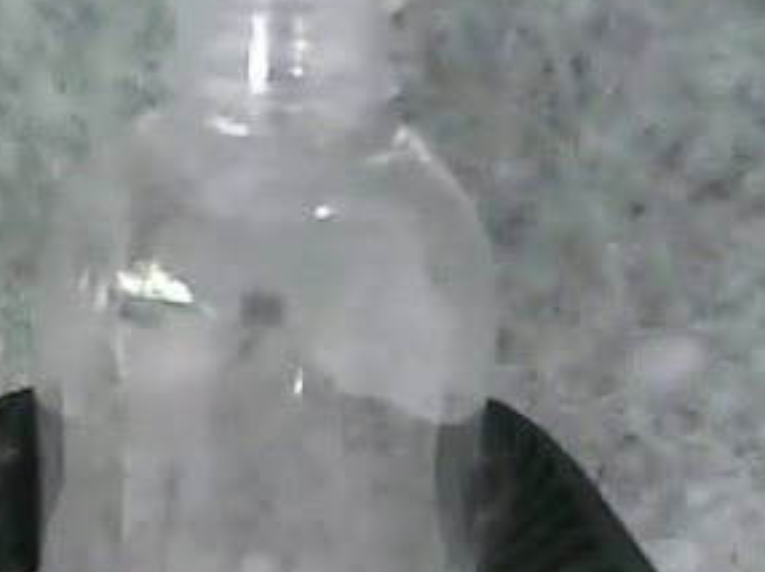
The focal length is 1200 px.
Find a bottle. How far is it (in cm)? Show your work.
Position in the image: (268, 303)
Endpoints: (41, 403), (482, 403)
Size in the image = 482 - 41 = 441 px
Actual size ≈ 4.6 cm
Depth = focal length * actual size / size in the image = 1200 * 4.6 / 441 = 12.5 cm
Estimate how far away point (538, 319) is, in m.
0.13
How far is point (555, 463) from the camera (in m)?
0.12
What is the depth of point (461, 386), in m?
0.12
